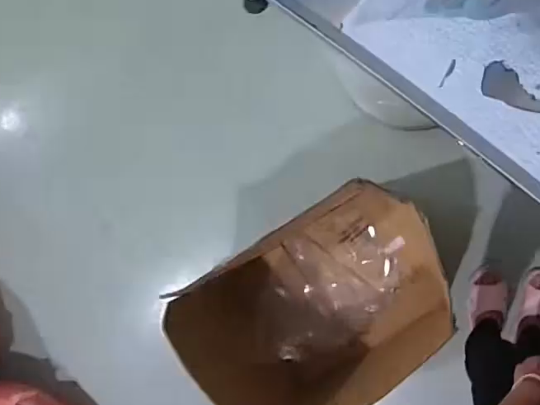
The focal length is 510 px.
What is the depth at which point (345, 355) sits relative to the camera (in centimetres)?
120.5

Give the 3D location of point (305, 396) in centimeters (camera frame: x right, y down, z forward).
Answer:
(6.5, 43.1, 107.7)

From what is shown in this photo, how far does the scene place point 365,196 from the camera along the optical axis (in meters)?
1.308

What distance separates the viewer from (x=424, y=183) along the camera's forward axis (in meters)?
1.280

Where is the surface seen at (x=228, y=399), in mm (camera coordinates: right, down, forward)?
(-106, 432, 1071)

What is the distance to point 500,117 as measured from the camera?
1.509ft

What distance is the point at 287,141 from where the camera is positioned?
137.8cm

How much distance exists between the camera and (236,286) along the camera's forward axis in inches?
52.22

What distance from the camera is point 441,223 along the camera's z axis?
127.6 cm

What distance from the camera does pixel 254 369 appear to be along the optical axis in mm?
1146

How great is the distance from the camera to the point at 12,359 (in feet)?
5.137
